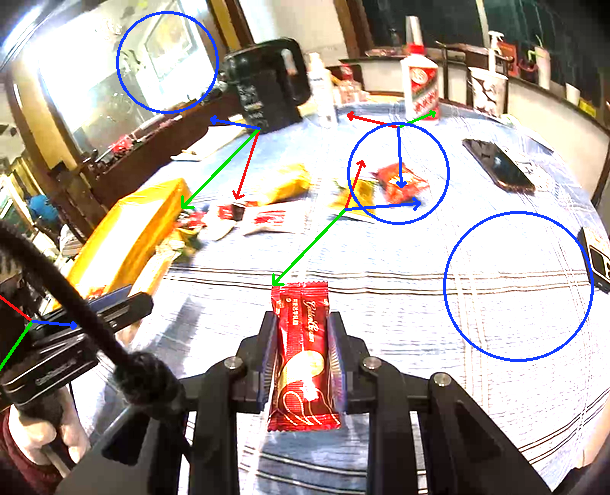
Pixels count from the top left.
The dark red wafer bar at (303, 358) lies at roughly 4.1 inches from the camera.
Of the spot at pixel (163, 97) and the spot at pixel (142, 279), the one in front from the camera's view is the spot at pixel (142, 279).
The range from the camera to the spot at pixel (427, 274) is 7.1 inches.
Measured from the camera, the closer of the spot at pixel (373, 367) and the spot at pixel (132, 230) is the spot at pixel (373, 367).
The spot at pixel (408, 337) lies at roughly 6.0 inches from the camera.
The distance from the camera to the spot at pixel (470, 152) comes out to 11.4 inches.
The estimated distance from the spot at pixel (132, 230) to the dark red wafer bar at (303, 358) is 17.4 inches.
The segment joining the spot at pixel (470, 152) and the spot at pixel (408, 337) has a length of 13.4 inches.
